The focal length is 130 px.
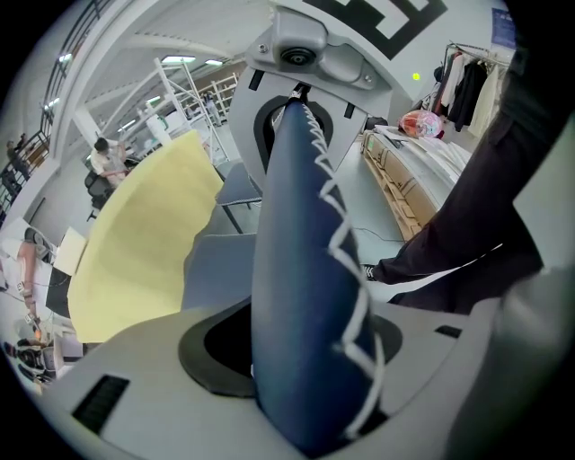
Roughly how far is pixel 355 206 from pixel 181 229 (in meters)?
1.198

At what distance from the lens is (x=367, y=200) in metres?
1.059

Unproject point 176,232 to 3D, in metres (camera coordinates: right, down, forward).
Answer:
(-0.549, 0.025, 0.548)

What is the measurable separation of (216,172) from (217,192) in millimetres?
162

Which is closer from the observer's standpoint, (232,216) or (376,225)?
(232,216)

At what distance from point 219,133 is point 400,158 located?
5234mm

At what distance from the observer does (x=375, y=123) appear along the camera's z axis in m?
1.135

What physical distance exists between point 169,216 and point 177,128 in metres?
1.684

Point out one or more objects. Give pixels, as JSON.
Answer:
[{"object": "clothes rack", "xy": [467, 82]}]

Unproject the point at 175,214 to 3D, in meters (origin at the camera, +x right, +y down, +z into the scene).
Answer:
(-0.563, -0.064, 0.554)

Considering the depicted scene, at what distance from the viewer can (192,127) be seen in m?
1.382

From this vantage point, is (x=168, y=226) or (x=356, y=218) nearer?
(x=168, y=226)

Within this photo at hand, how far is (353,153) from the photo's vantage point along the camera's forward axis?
1.439 metres

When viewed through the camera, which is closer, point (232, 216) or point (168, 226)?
point (168, 226)

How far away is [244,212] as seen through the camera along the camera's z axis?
3.889 ft

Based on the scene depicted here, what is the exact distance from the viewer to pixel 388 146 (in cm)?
89.9

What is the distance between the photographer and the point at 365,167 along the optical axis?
4.189 ft

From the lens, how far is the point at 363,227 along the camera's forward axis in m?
0.942
